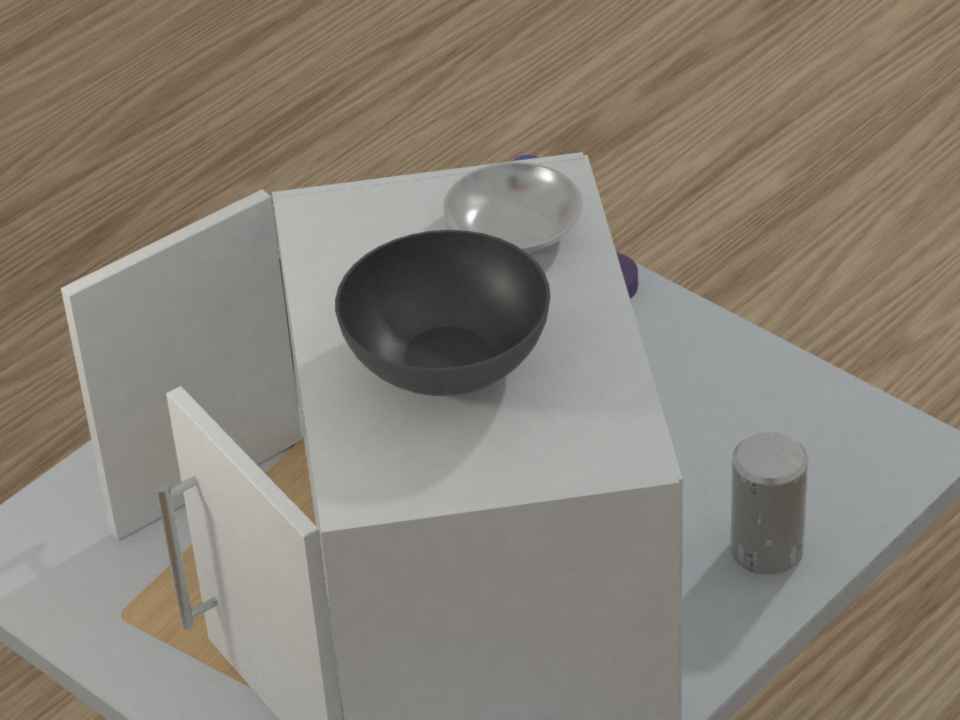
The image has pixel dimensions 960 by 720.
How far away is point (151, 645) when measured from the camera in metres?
2.339

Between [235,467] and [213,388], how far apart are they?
342 millimetres

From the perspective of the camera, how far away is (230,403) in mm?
2432

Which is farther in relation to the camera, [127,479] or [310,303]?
[127,479]

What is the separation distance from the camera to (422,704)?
2.160 m

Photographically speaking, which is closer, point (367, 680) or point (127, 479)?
point (367, 680)

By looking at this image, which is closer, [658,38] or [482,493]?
[482,493]

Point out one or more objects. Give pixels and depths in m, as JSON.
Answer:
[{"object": "can", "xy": [768, 503], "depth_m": 2.300}]

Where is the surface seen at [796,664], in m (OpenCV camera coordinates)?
(0.369, 0.355, 3.076)

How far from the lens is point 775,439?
2320mm

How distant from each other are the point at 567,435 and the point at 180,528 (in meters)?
0.514

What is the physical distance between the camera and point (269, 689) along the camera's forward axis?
2251 mm

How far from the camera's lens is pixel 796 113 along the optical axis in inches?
152.13

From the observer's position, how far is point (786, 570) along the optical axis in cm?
236.2

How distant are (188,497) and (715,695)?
482 millimetres

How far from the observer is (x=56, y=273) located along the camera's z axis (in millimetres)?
3671

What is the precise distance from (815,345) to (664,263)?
261mm

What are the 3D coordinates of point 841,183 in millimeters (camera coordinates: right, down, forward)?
(512, -250, 3738)
